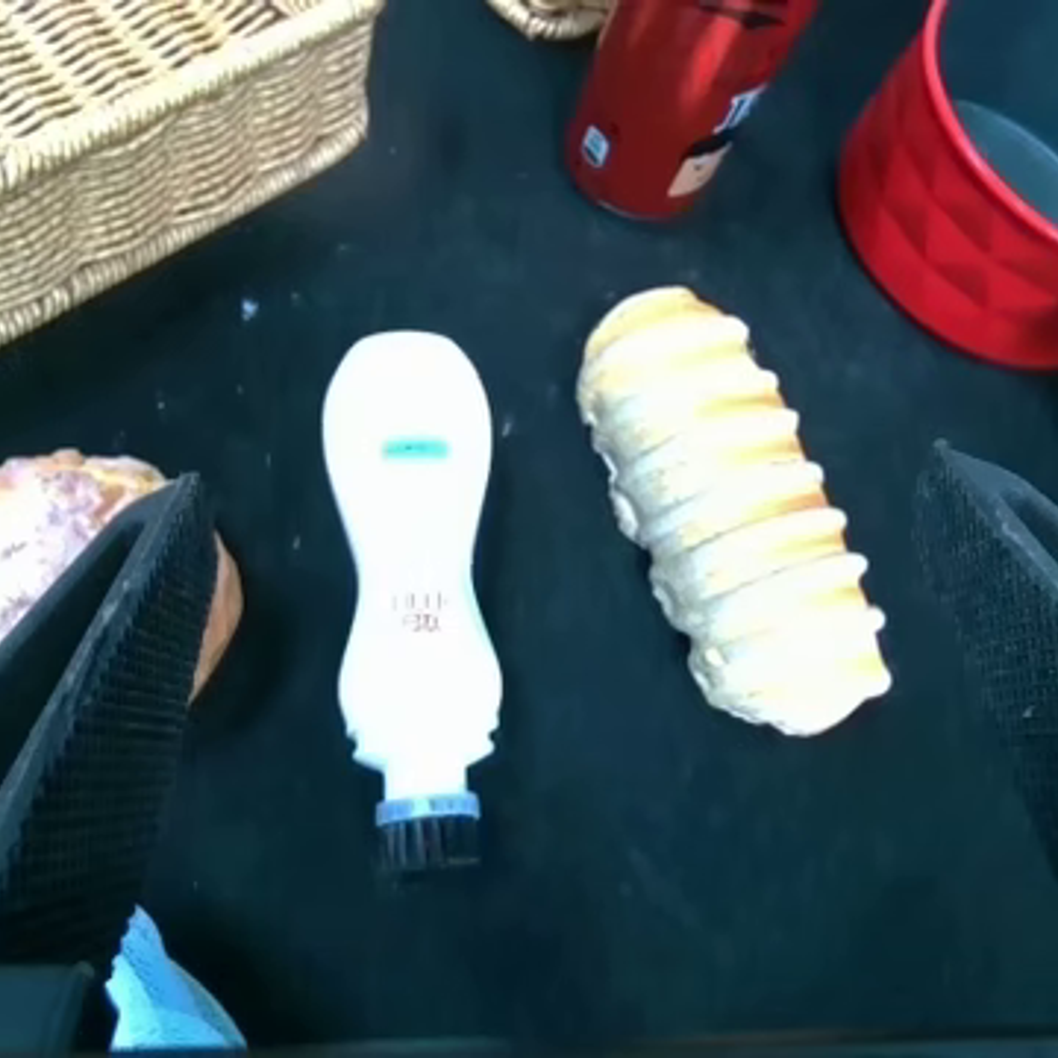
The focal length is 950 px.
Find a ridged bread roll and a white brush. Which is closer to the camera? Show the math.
Ridged bread roll: pixel (736, 515), depth ≈ 27.7 cm
White brush: pixel (409, 589), depth ≈ 24.9 cm
Depths: 24.9 < 27.7
Closer: white brush
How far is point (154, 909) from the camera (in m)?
0.239
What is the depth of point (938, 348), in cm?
36.5
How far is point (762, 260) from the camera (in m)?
0.362
